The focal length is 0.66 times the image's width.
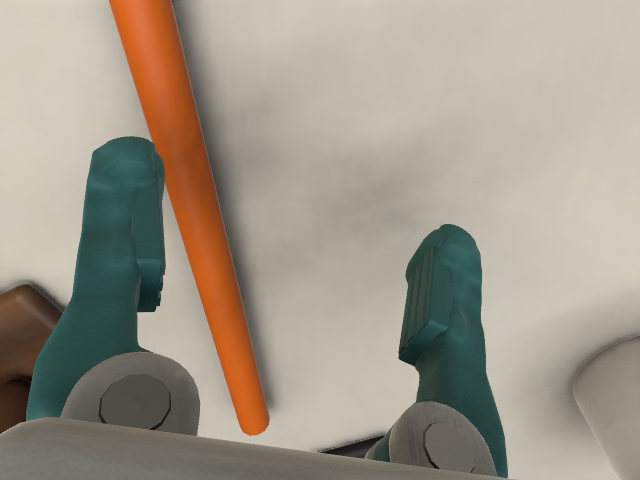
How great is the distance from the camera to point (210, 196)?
0.15 metres

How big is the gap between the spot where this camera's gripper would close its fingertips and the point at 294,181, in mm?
36

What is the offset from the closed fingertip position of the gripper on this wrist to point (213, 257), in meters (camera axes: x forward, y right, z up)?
(0.034, -0.033, -0.014)

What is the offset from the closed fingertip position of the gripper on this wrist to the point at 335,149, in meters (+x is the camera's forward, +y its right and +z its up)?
(0.026, 0.012, 0.024)

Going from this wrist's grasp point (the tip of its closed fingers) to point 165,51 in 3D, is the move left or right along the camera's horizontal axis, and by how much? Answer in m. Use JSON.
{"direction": "left", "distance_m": 0.036}

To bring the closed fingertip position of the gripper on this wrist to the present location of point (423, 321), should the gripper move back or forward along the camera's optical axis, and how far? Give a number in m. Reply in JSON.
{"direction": "back", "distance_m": 0.026}

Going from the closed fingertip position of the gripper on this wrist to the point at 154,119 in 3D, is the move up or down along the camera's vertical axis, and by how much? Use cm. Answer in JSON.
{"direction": "up", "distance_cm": 2.8}

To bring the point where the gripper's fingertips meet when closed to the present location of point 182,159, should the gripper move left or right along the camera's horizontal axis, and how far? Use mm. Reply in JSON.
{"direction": "left", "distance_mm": 37}

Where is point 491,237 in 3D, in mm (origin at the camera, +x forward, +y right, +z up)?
(170, 68, 1)

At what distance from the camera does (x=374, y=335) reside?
20.2 centimetres

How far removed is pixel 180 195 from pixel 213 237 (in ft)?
0.07

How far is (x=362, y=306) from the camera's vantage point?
0.19 m

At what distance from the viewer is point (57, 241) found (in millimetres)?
171

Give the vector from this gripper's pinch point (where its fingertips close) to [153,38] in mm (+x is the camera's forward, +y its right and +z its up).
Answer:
(-8, -38, 47)

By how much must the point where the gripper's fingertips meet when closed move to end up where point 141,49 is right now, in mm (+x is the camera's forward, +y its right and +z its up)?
(-7, -42, 44)

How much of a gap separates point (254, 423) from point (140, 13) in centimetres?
18.3

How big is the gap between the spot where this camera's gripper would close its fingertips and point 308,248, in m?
0.05

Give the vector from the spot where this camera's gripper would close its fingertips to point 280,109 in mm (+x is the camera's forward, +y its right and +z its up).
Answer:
(18, -7, 35)

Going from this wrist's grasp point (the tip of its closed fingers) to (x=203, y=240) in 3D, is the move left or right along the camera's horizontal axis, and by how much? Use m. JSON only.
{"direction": "left", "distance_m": 0.035}
